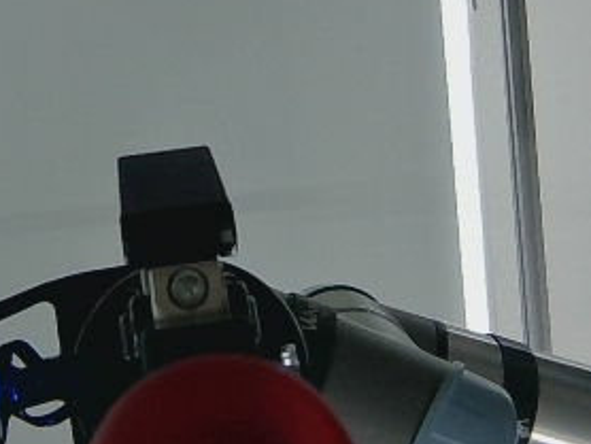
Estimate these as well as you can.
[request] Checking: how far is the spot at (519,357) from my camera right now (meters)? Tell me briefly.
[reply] 0.60 meters from the camera.
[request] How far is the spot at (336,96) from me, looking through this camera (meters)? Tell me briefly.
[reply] It's roughly 2.50 meters from the lens.
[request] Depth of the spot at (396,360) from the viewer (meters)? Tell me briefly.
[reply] I'd estimate 0.46 meters.
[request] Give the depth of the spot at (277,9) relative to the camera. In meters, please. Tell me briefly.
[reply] 2.45 meters, roughly.
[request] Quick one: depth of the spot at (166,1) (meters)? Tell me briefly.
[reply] 2.40 meters from the camera.
